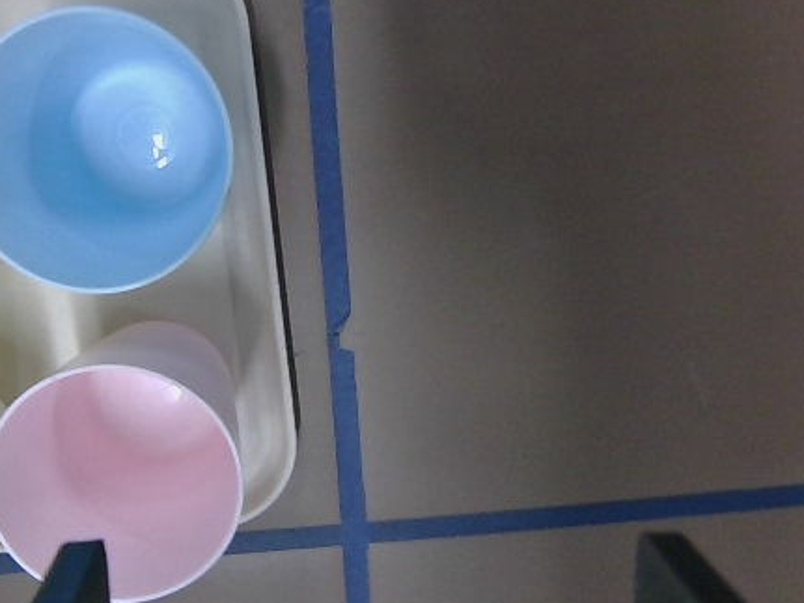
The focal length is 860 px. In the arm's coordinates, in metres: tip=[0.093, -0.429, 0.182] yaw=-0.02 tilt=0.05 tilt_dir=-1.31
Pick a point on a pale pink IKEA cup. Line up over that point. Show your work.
Pale pink IKEA cup: pixel (114, 452)
Going straight down, the gripper lands at: (329, 323)
Error right in the image ≈ -0.085 m
Error up in the image ≈ -0.050 m
Image right, in the arm's axes = (cos(yaw), sin(yaw)) = (cos(-0.02), sin(-0.02)) = (1.000, -0.020)
Image up, in the arm's axes = (-sin(yaw), cos(yaw)) = (0.020, 1.000)
Move = error right × image right + error up × image up = -0.085 × (1.000, -0.020) + (-0.050) × (0.020, 1.000) = (-0.086, -0.048) m
New position = tip + move = (0.093, -0.429) + (-0.086, -0.048) = (0.007, -0.477) m
Length of the move = √((-0.086)² + (-0.048)²) = 0.098 m
Lined up to begin with (within 0.02 m)? 0.098 ≥ 0.02, so no
